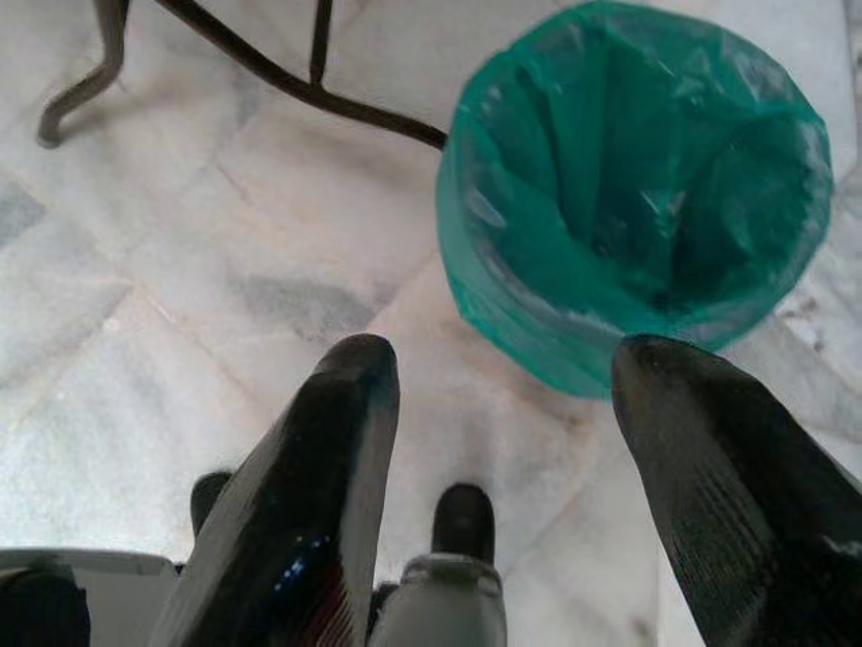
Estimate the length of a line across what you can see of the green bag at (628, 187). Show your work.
True size ≈ 30.7 cm
Opposite edges: (457, 303), (790, 78)
Size in pixels = √((790 − 457)² + (303 − 78)²) = 402 px
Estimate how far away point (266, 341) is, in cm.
70.0
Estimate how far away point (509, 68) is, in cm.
42.2
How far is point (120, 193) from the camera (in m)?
0.760
